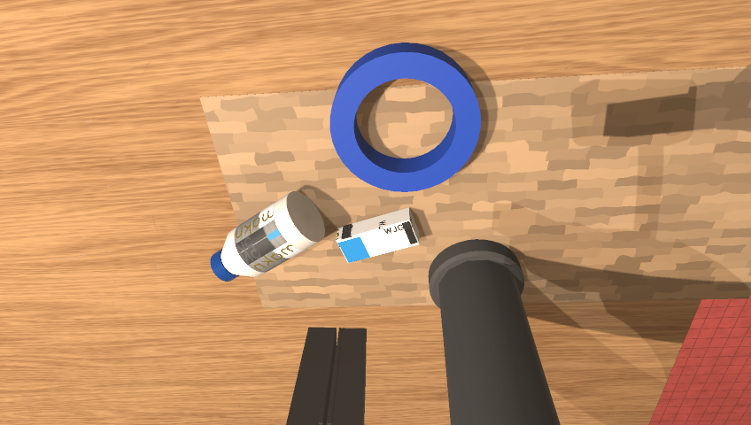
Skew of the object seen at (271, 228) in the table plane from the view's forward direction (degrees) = 51
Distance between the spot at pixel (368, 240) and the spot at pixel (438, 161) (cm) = 10.0
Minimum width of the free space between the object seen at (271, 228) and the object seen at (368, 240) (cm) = 1.3
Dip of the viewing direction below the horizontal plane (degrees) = 55
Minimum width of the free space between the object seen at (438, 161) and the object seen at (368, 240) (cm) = 3.1
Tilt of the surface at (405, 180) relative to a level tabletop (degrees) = 0
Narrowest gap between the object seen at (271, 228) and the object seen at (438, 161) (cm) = 5.8
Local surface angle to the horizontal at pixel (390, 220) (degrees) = 89
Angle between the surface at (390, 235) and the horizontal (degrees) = 0
